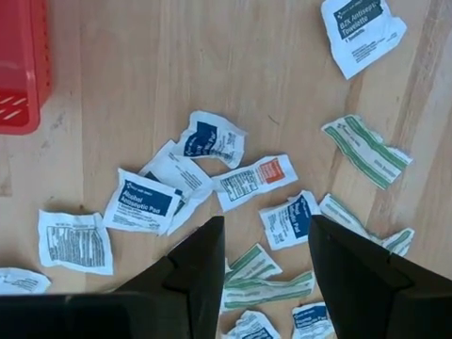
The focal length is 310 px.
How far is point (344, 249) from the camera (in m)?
0.077
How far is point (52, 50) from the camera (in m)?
0.185
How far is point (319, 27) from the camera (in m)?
0.207
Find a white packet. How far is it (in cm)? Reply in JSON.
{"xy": [251, 180], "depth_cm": 23.4}
